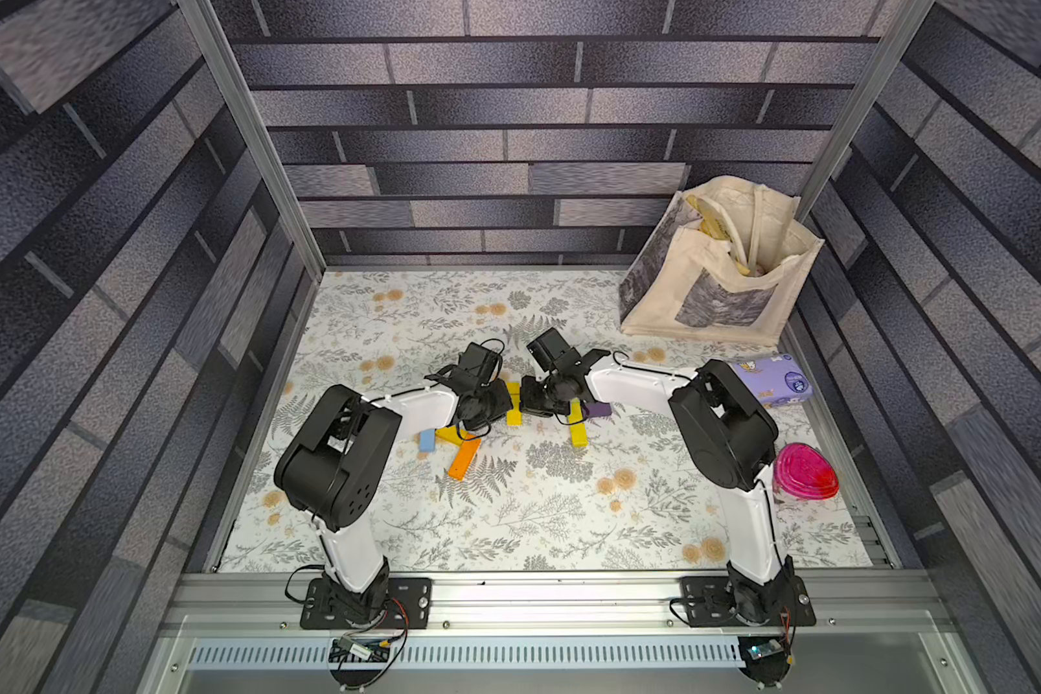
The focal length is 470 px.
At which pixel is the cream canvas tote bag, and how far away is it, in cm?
(717, 264), 88.6 cm
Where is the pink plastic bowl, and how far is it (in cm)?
(800, 468), 79.8 cm
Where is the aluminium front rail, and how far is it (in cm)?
(609, 604), 76.9 cm
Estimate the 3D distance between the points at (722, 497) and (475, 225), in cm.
81.8
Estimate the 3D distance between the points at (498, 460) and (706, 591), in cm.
40.9
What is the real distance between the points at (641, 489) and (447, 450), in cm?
37.7
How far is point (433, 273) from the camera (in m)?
1.229
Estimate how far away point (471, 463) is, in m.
0.904
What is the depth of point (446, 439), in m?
0.934
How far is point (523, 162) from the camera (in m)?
1.046
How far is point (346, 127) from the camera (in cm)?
97.3
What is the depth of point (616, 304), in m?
1.164
